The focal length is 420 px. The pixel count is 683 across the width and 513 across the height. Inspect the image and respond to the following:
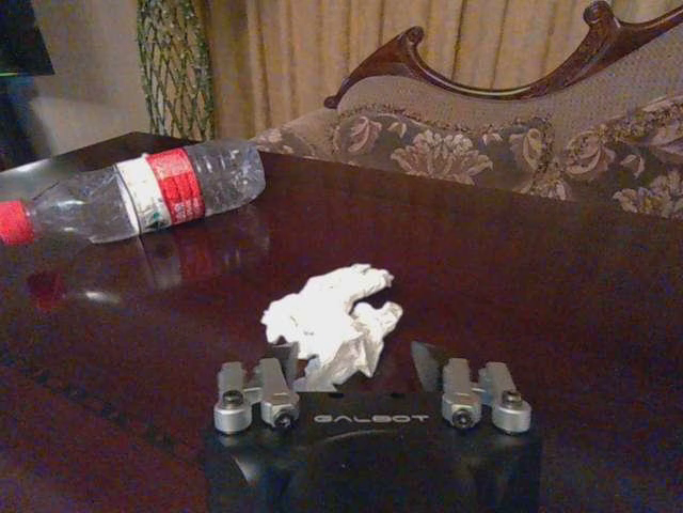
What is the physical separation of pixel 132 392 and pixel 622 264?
346mm

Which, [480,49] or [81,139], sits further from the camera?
[81,139]

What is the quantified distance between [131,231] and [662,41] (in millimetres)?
1522

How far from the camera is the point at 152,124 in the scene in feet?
6.301

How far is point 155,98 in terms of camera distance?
1882mm

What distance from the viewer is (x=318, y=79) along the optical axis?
2.258 meters

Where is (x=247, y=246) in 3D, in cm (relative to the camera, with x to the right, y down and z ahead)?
(-7.5, -1.1, 34.7)

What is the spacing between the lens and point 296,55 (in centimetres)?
222.1

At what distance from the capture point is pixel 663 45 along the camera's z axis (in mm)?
1194

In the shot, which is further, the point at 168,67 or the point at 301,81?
the point at 301,81

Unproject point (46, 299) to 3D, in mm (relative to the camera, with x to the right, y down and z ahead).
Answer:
(-202, 28, 287)

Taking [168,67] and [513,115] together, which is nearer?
[513,115]

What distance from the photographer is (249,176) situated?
381 millimetres

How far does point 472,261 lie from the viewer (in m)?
0.325

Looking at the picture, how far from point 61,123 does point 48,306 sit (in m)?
2.436

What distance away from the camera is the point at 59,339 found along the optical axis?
10.01 inches

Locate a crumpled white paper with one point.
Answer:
[333,317]

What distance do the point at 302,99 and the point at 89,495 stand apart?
2.381m
